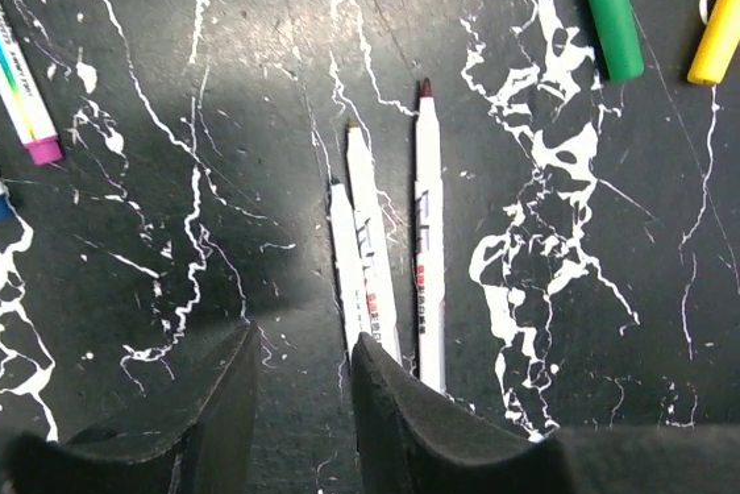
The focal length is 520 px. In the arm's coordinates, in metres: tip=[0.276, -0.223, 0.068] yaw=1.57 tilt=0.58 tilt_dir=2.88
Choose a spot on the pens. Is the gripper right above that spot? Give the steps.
Pens: at (371, 244)
Where the gripper would land: (282, 279)
Offset right in the image: about 0.032 m
Offset up in the image: about 0.015 m
Image right, in the arm's axes = (cos(yaw), sin(yaw)) = (cos(1.57), sin(1.57)) = (0.001, 1.000)
Image up, in the arm's axes = (-sin(yaw), cos(yaw)) = (-1.000, 0.001)
Move = offset right * image right + offset up * image up = 0.032 * (0.001, 1.000) + 0.015 * (-1.000, 0.001) = (-0.015, 0.032) m
Goal = tip + move = (0.276, -0.223) + (-0.015, 0.032) = (0.261, -0.191) m
Length of the move = sqrt((-0.015)^2 + 0.032^2) = 0.035 m
Lined up (within 0.02 m)? 0.035 >= 0.02, so no
